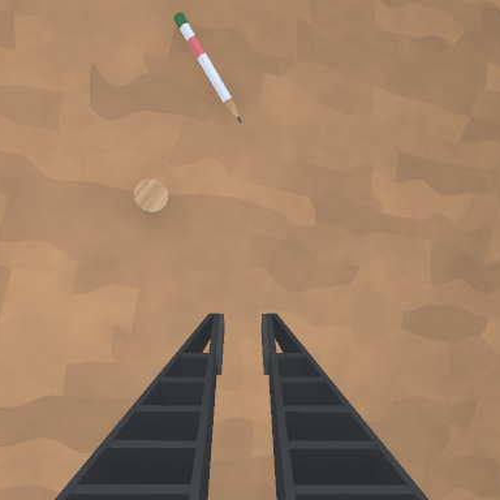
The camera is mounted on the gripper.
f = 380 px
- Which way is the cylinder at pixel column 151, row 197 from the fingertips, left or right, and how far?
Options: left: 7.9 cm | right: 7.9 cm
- left: 7.9 cm
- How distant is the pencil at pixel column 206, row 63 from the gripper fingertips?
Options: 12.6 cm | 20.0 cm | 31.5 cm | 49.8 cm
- 31.5 cm
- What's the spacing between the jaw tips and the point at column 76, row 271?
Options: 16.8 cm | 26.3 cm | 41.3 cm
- 26.3 cm
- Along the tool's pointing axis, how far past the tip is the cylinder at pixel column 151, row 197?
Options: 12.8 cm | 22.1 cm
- 22.1 cm
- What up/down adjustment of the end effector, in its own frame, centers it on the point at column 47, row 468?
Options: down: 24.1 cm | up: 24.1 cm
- down: 24.1 cm
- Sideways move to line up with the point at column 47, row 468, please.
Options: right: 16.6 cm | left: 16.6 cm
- left: 16.6 cm
